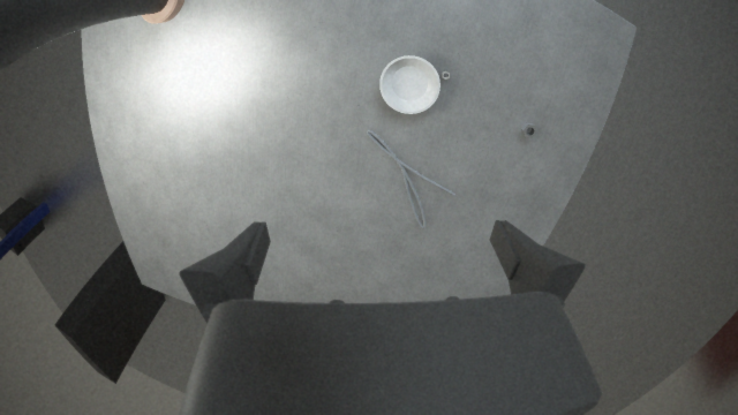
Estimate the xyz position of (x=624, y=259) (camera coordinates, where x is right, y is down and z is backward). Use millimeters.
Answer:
(1387, 285, -1235)

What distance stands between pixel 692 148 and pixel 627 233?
1.848 ft

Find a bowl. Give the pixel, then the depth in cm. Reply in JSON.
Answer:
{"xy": [409, 84], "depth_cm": 36.7}

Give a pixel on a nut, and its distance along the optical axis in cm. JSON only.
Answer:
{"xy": [525, 129], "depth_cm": 37.3}

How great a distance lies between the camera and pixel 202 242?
0.572 metres

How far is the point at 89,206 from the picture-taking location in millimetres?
1434

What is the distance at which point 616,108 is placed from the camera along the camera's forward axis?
33.59 inches

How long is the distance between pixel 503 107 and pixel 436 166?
0.128 metres

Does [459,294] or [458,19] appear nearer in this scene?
[458,19]

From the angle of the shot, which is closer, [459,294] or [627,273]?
[459,294]

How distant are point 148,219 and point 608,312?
2.345 metres

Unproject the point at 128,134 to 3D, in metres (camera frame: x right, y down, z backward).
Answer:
(-0.458, -0.140, -0.445)

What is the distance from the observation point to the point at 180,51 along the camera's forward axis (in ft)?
1.181

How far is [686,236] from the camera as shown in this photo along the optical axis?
43.41 inches

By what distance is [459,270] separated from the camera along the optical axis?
538 millimetres

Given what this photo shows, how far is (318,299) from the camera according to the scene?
62.3cm

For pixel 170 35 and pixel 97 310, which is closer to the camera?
pixel 170 35

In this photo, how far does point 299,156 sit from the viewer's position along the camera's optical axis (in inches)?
17.48

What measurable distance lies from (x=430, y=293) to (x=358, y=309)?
53.5cm
